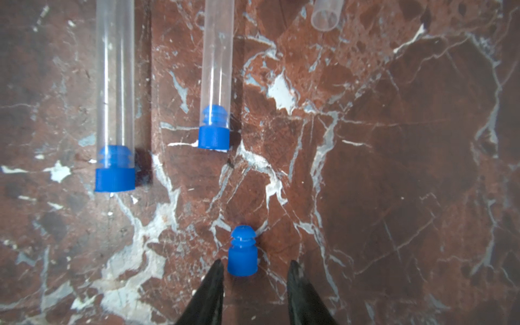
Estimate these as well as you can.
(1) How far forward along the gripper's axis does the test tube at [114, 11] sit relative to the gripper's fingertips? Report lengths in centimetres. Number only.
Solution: 5
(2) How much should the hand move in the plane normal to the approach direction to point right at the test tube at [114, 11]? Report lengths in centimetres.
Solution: left by 7, up by 11
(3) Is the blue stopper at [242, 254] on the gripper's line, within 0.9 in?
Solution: yes
